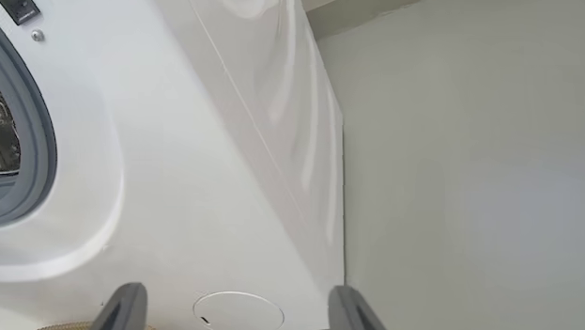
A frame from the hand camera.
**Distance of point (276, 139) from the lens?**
43.7 centimeters.

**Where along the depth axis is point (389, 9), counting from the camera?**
102.2 centimeters.

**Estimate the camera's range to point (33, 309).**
54.7 centimeters.

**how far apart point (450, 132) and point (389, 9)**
40.4 centimeters.

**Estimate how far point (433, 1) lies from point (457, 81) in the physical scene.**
29.1 centimeters.

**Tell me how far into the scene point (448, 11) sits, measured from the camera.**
95.7 centimeters.

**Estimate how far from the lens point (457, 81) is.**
79.6 centimeters.

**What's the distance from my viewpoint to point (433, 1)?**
101.5 centimeters.

